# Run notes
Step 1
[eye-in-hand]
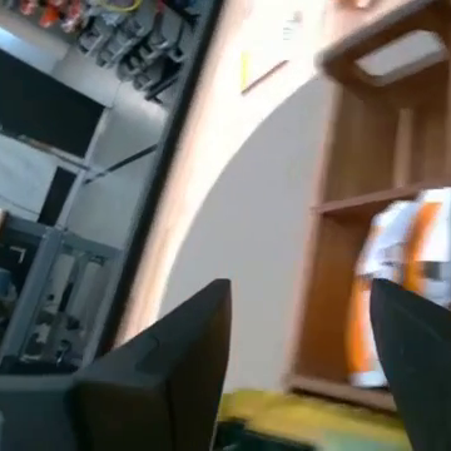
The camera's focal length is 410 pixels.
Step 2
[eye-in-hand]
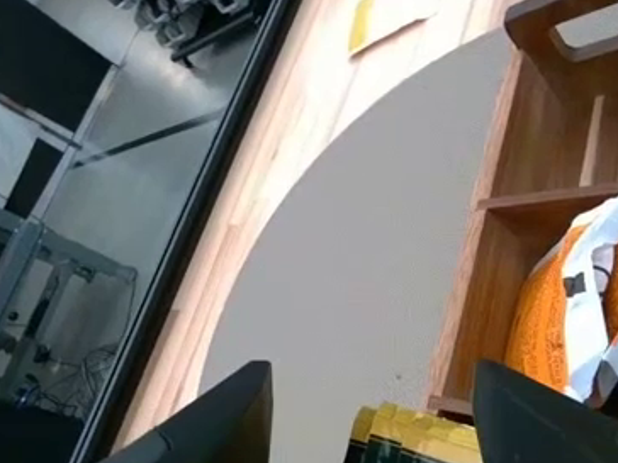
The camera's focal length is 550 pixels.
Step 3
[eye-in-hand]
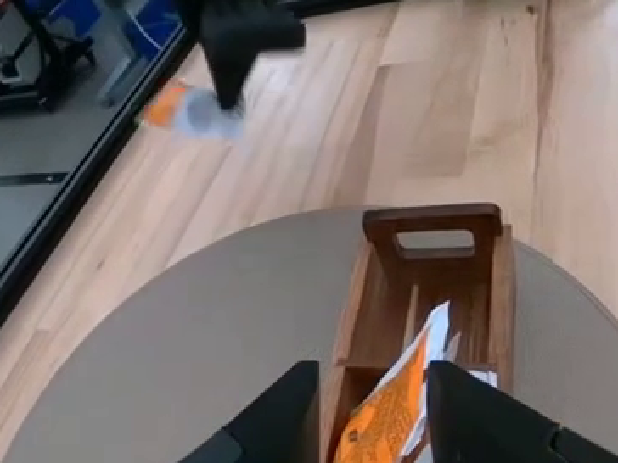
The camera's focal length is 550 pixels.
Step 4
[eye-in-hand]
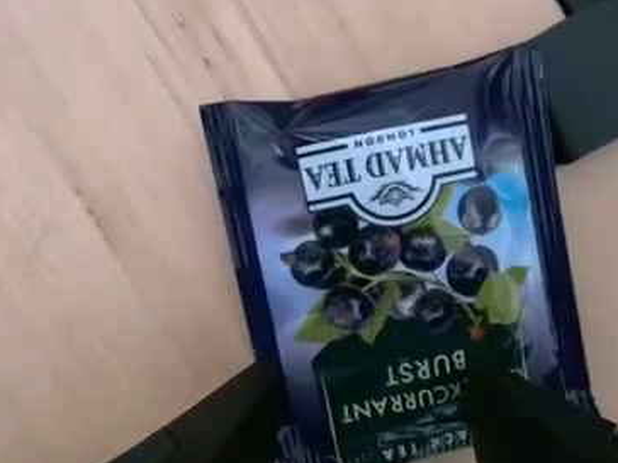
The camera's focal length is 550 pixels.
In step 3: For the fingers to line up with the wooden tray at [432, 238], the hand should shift 0.05m to the right.
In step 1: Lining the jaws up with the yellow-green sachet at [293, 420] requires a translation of 0.00m to the left and 0.06m down.
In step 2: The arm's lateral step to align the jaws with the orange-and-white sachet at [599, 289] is 0.07m to the right.
